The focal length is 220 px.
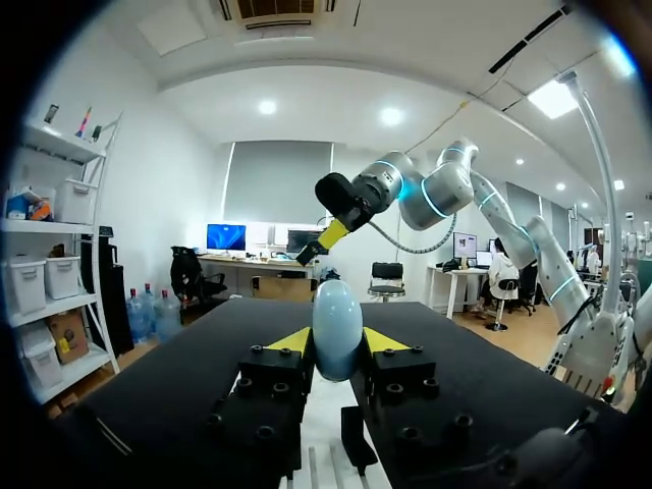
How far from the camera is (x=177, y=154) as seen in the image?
1.854 m

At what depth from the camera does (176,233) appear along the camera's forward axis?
2.066 m

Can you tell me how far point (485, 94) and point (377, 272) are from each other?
2220 mm

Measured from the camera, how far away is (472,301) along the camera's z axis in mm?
2853

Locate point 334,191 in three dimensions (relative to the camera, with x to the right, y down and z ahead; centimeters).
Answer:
(-0.3, -10.4, 37.8)

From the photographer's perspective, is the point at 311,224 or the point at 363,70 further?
the point at 311,224

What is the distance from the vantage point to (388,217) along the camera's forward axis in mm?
2880

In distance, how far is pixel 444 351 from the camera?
34.2 centimetres

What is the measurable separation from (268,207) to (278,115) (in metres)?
1.240

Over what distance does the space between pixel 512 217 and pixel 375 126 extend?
231.7 cm

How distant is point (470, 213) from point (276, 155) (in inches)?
120.90

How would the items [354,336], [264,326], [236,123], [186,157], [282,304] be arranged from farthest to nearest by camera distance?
[236,123] → [186,157] → [282,304] → [264,326] → [354,336]

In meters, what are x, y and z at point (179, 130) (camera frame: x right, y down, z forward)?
(-1.877, -1.413, 1.767)

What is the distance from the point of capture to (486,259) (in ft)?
8.491

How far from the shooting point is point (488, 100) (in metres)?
1.384

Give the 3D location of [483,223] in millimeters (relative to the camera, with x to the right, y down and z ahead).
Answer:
(2405, -412, 2907)

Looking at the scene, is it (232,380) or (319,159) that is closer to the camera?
(232,380)

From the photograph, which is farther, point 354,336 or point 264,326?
point 264,326

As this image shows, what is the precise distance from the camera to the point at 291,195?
2.827 metres

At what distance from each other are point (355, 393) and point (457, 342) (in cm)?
27.0

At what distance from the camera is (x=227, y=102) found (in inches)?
68.04

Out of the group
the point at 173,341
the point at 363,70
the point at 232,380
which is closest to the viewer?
the point at 232,380

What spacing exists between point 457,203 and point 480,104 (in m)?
2.122
